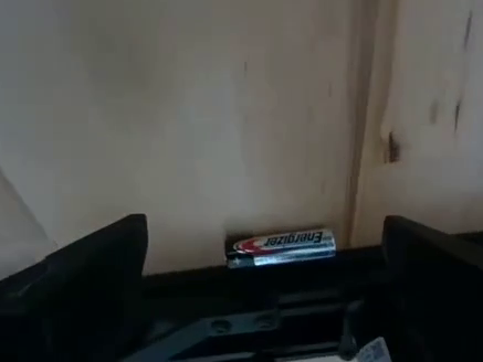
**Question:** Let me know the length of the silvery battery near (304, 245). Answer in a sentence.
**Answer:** Measured end to end, the silvery battery near (304, 245) is approximately 50 millimeters.

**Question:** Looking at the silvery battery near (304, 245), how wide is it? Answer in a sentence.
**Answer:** The true width of the silvery battery near (304, 245) is 14 millimeters.

